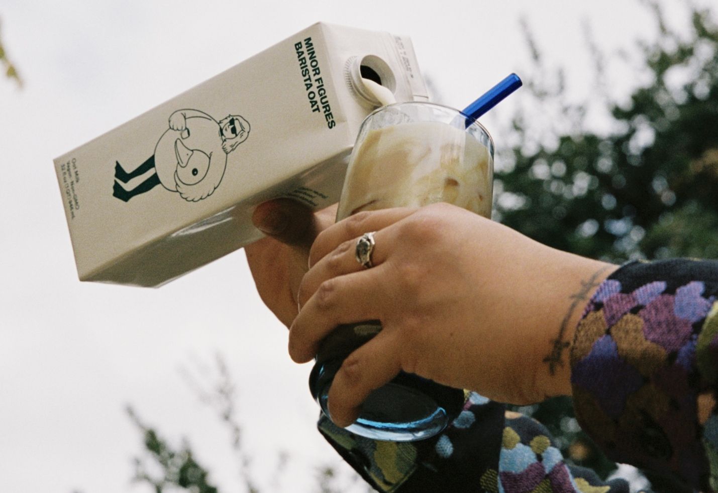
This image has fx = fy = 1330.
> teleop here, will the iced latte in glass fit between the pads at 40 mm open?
Nope.
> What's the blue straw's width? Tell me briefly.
7 mm wide.
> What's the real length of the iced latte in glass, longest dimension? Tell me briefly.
Around 142 mm long.
